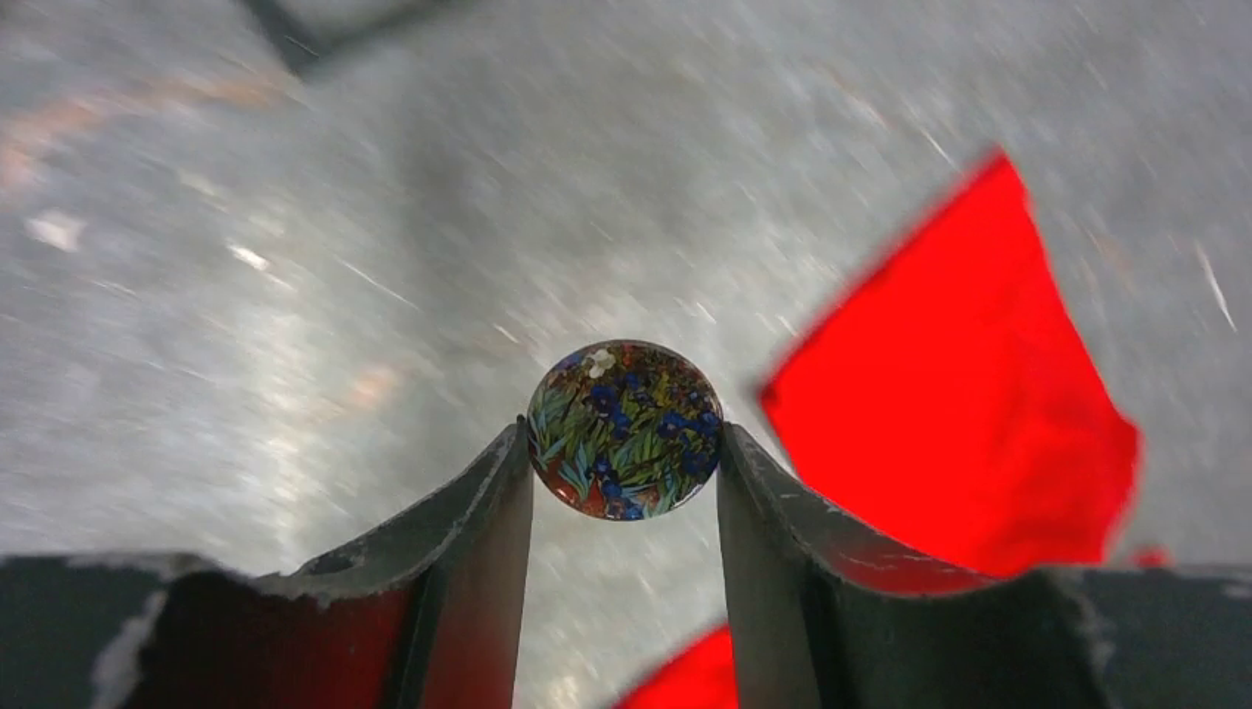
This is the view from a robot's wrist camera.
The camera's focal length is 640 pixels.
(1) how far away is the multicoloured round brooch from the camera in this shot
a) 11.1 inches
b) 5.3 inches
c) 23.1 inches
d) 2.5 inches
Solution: b) 5.3 inches
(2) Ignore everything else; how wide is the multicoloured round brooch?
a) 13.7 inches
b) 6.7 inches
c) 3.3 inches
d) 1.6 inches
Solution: d) 1.6 inches
